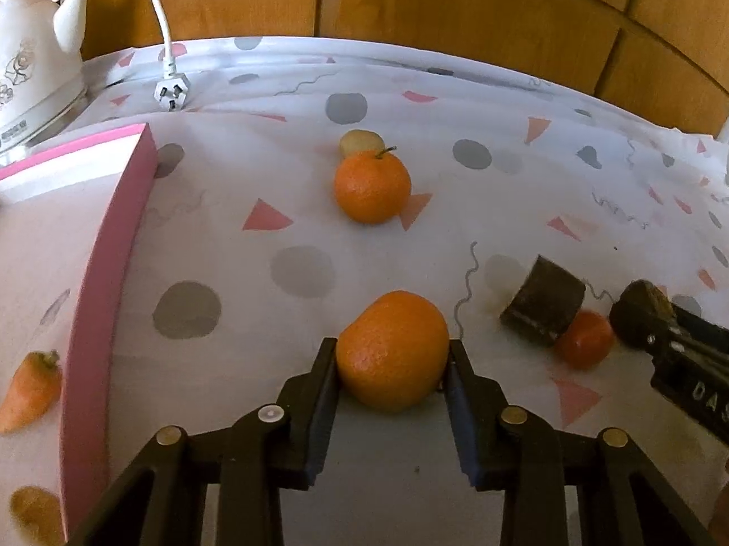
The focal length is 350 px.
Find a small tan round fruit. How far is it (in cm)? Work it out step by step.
Position in the image: (361, 142)
Edge pixels: (338, 147), (381, 137)
Apparent size = √((381 − 338)² + (147 − 137)²) = 44 px
True size ≈ 2.7 cm
Depth = focal length × true size ÷ apparent size = 350 × 2.7 ÷ 44 = 21.5 cm
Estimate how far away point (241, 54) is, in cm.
29.1
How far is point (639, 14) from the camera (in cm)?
29.2
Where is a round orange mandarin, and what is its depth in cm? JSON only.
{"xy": [392, 350], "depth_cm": 9.7}
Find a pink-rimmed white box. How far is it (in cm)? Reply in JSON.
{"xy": [107, 259], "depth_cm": 10.8}
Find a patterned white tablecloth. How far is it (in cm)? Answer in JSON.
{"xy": [506, 203], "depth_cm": 21.5}
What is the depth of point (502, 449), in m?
0.07
